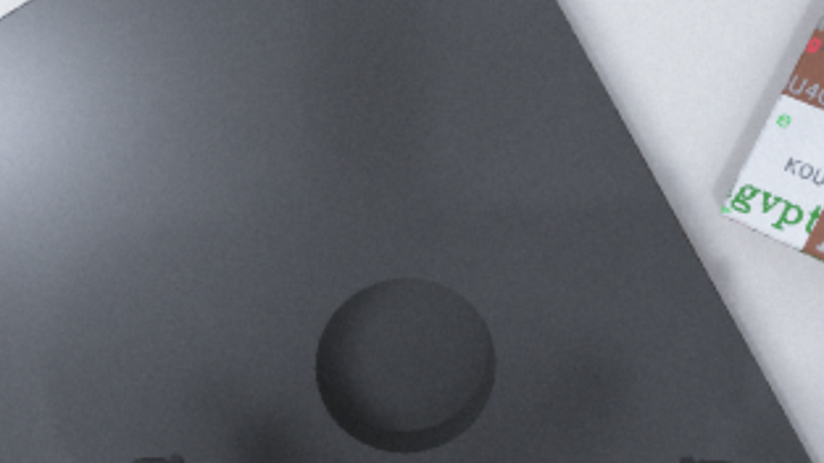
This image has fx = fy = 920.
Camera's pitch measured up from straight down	9 deg
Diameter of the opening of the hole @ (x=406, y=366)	1 in
